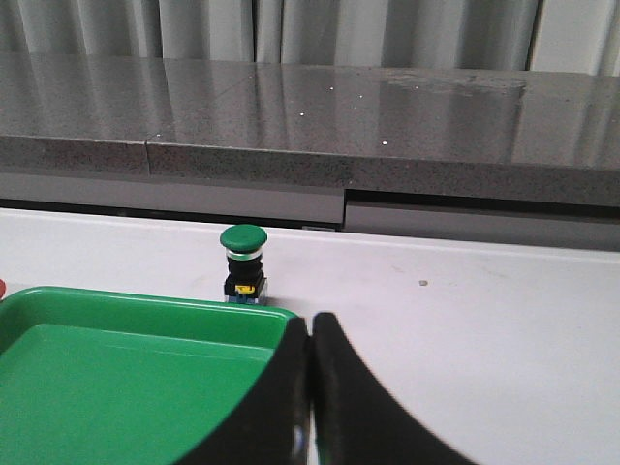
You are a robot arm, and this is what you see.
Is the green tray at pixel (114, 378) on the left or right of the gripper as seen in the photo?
left
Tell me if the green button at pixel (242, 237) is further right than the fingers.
no
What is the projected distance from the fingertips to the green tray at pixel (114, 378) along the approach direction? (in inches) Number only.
7.4
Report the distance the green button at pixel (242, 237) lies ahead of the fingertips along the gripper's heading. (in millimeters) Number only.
259
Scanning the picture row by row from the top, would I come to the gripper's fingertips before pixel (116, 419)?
yes
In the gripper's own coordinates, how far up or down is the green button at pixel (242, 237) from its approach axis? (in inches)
3.0 down
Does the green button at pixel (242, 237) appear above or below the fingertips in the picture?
above
